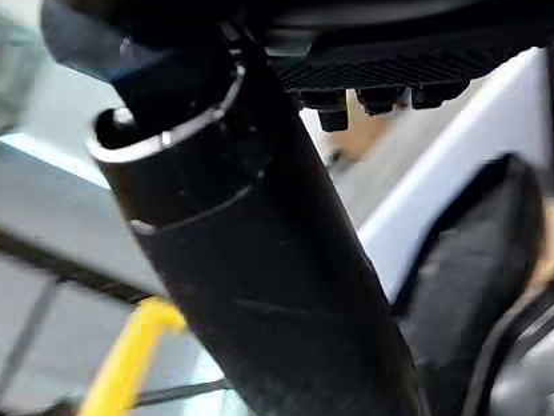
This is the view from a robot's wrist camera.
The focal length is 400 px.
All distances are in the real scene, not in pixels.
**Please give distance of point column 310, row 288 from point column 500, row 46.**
5 cm.

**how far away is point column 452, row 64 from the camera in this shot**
7 cm.

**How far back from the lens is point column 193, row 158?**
5 cm.

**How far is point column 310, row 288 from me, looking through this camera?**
6 cm.

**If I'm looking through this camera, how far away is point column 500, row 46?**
6 cm.

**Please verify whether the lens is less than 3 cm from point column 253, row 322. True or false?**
False.

